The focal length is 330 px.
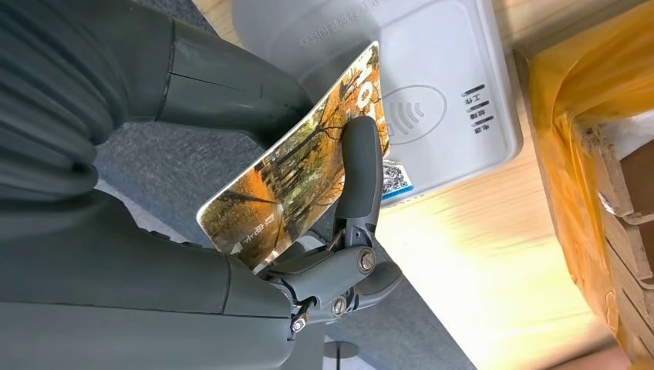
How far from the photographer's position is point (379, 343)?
6.716 ft

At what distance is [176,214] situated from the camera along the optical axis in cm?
137.1

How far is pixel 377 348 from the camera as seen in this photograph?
2.10 metres

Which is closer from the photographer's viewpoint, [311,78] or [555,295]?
[311,78]

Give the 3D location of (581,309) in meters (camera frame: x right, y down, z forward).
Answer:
(0.237, 0.112, 0.305)

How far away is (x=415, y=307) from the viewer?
1.77 metres

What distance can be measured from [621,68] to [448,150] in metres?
0.06

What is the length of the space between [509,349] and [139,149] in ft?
3.99

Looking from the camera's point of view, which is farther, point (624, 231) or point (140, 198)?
point (140, 198)

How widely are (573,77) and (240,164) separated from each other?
1.13m

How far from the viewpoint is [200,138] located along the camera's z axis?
1.12m

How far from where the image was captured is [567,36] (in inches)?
5.77

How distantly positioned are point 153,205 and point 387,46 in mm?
1420

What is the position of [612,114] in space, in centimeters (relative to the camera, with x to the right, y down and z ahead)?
(9.2, -2.4, 10.6)

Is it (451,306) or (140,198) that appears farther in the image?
(140,198)

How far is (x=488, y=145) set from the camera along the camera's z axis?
0.15 m

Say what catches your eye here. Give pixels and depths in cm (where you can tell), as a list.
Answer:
- reader (439, 100): 13.6 cm
- card (296, 170)

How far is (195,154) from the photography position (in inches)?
45.82
